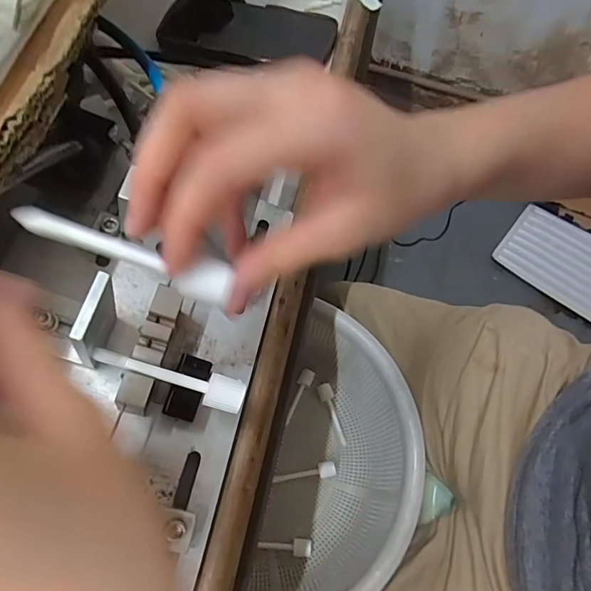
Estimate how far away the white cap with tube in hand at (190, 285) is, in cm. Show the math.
Opposite edges: (13, 219), (233, 285)
Real size ≈ 8.8 cm
Size in the image = sqrt((233 - 13)^2 + (285 - 219)^2) = 230 px
Focal length ≈ 430 px
Distance = focal length * real size / size in the image = 430 * 8.8 / 230 = 16.5 cm
